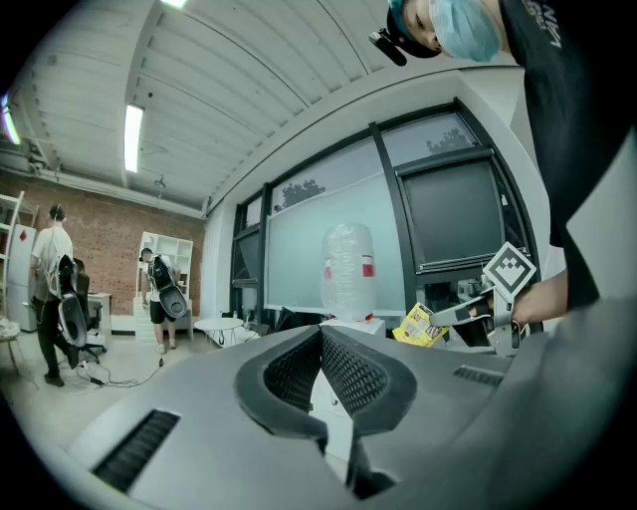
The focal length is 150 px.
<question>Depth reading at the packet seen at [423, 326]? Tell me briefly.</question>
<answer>The camera sees the packet seen at [423, 326] at a depth of 0.7 feet.</answer>
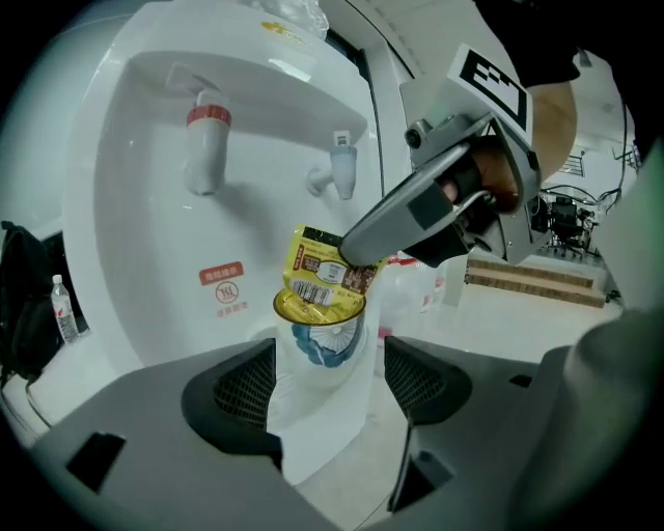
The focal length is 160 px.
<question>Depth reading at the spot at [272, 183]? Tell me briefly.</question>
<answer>The camera sees the spot at [272, 183] at a depth of 0.5 feet.</answer>
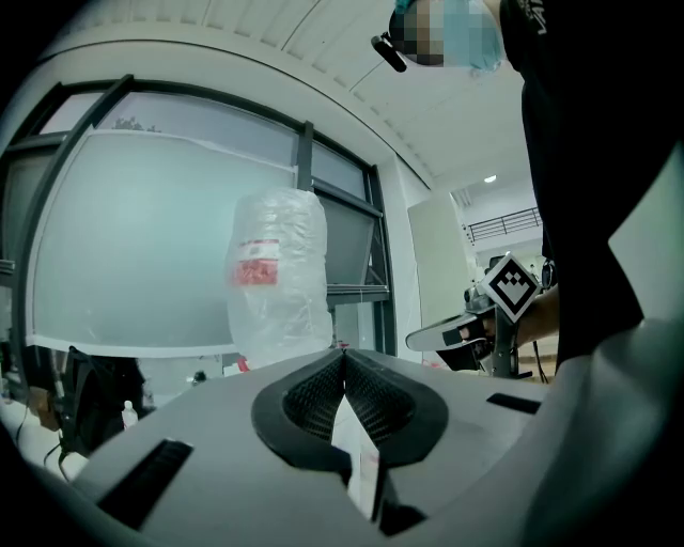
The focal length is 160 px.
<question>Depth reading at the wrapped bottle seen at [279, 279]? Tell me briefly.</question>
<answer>The camera sees the wrapped bottle seen at [279, 279] at a depth of 1.2 feet.</answer>
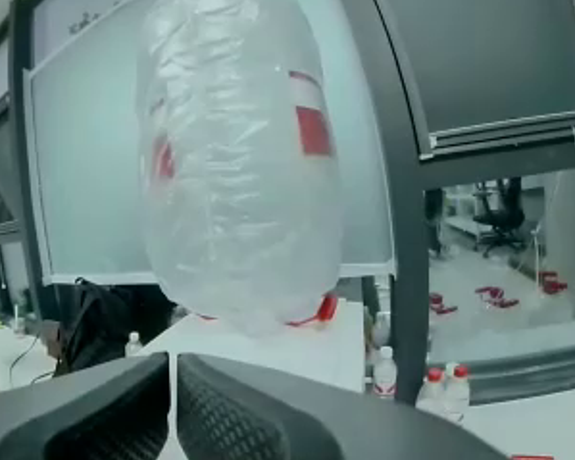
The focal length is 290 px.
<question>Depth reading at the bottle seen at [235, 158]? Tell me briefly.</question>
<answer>The camera sees the bottle seen at [235, 158] at a depth of 1.1 feet.</answer>
